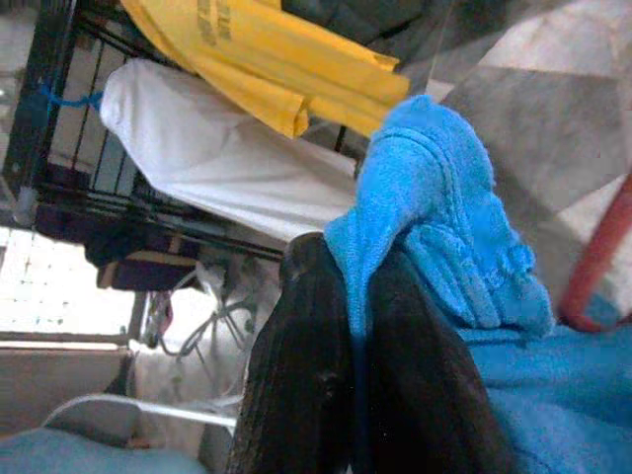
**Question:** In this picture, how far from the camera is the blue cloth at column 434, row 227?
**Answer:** 96 millimetres

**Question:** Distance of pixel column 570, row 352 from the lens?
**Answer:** 107 millimetres

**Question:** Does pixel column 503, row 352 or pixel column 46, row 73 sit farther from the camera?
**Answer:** pixel column 46, row 73

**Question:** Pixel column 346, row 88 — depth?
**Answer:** 825 millimetres

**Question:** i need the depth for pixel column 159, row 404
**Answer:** 847 millimetres

